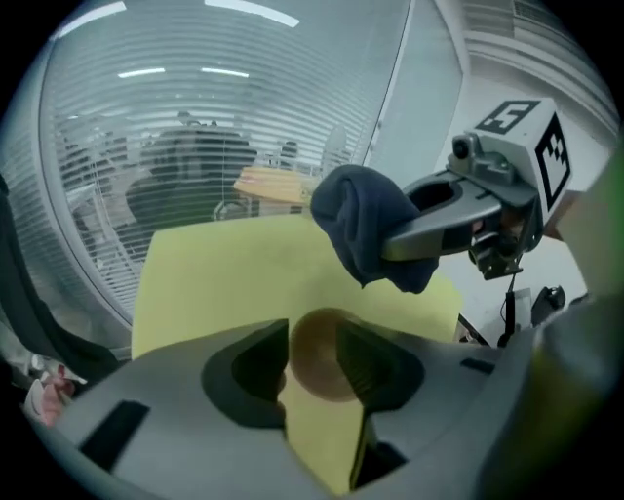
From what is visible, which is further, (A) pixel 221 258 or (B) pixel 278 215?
(B) pixel 278 215

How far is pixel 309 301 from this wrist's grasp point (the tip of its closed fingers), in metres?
0.161

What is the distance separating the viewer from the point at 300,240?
409 mm

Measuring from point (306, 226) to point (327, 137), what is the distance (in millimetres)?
313

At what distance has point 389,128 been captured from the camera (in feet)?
1.645

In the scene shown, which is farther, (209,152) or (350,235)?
(209,152)

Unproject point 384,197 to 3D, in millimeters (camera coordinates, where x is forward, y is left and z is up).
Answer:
(103, -55, 39)

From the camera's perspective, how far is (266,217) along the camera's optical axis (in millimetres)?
467

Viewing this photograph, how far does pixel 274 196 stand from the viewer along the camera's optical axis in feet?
1.534

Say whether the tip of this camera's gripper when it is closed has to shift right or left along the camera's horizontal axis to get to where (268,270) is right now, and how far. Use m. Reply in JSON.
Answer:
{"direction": "left", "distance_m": 0.100}

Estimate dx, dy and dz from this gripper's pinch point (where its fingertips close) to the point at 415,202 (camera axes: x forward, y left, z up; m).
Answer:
(0.027, -0.104, 0.104)

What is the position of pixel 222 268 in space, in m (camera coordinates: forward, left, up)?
(0.266, 0.181, -0.039)

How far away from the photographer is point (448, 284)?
434 millimetres

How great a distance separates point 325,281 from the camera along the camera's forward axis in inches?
12.26

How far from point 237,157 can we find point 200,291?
34.4cm

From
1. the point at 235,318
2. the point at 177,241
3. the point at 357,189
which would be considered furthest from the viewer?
the point at 177,241

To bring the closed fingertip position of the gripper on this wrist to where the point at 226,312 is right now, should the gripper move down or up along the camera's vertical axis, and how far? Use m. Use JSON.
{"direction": "down", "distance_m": 0.046}

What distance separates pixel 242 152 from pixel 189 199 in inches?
7.61

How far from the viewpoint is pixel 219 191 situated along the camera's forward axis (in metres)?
0.364

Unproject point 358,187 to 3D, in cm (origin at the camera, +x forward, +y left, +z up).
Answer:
(10.5, -3.5, 4.7)

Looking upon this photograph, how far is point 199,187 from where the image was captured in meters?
0.322

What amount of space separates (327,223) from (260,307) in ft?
0.584

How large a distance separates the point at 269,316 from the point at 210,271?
0.148 metres

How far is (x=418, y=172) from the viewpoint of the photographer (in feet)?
2.810

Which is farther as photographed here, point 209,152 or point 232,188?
point 232,188

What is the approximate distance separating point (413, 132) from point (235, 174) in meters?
0.920

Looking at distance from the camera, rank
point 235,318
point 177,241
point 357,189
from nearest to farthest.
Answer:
1. point 357,189
2. point 235,318
3. point 177,241
